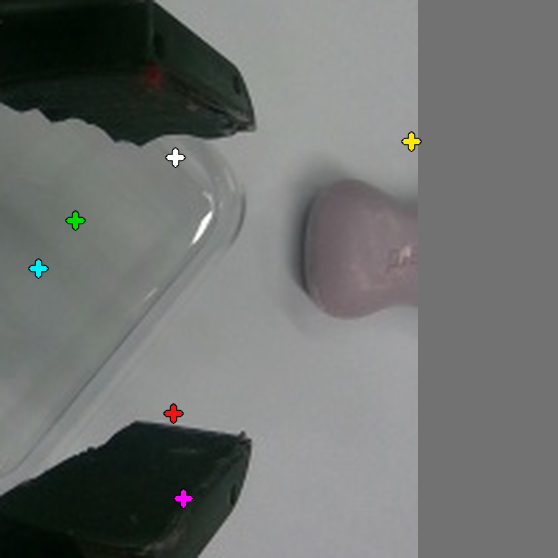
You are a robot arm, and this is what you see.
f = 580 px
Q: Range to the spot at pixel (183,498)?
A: Around 3.3 in.
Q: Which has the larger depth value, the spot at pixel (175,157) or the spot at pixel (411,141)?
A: The spot at pixel (411,141) is further.
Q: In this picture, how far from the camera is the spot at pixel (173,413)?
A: About 7.9 in from the camera.
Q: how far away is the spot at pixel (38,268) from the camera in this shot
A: Depth: 7.0 in.
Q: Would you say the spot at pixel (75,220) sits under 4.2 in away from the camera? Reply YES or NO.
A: NO
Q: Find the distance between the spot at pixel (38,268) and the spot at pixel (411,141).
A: About 6.6 in, straight-line.
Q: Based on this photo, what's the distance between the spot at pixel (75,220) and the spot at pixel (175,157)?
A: That's roughly 1.6 in.
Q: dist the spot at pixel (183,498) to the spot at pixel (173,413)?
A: Somewhere around 4.6 in.
